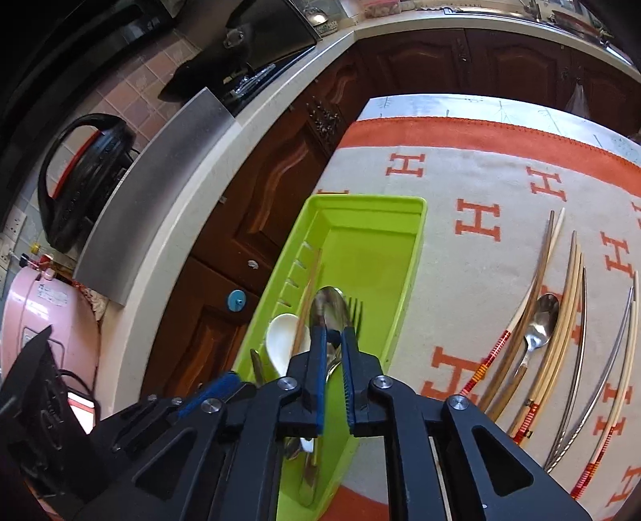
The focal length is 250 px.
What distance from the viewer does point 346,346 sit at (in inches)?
4.13

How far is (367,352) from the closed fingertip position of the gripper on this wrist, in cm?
8.2

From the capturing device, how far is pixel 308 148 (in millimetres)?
477

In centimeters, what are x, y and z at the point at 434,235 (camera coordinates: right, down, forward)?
(9.8, -3.8, 21.9)

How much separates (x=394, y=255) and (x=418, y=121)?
233 millimetres

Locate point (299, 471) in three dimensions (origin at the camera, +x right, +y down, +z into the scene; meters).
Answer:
(-0.030, 0.179, 0.171)

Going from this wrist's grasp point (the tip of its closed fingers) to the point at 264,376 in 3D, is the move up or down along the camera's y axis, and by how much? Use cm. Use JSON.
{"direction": "down", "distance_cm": 5.3}

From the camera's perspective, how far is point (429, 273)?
0.21 metres

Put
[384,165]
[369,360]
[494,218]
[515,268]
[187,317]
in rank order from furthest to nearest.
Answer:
1. [187,317]
2. [384,165]
3. [494,218]
4. [515,268]
5. [369,360]

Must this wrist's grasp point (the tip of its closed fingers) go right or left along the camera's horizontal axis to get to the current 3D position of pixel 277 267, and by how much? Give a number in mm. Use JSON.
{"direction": "left", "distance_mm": 50}

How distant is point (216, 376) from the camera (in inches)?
14.54

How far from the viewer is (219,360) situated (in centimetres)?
37.5

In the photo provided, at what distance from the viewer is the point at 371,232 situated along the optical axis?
9.74 inches

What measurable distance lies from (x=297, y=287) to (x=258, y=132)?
10.63 inches

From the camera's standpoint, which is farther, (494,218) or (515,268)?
(494,218)

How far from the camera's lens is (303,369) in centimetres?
9.2

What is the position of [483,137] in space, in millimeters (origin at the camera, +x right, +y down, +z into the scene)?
(199, -182, 240)

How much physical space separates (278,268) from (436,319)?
0.474 feet

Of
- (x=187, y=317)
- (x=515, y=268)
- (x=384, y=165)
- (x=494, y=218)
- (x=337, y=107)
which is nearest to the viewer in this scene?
(x=515, y=268)

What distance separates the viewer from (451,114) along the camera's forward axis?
0.29 m

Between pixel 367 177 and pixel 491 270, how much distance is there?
0.18 meters

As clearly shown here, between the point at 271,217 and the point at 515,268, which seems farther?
the point at 271,217

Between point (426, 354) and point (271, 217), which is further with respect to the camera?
point (271, 217)

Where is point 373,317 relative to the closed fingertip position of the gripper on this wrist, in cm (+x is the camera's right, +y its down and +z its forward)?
(3.5, 0.0, 8.2)

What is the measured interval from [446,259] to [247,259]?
0.31m

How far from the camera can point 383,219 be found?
0.23 meters

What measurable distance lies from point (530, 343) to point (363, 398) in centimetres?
16.0
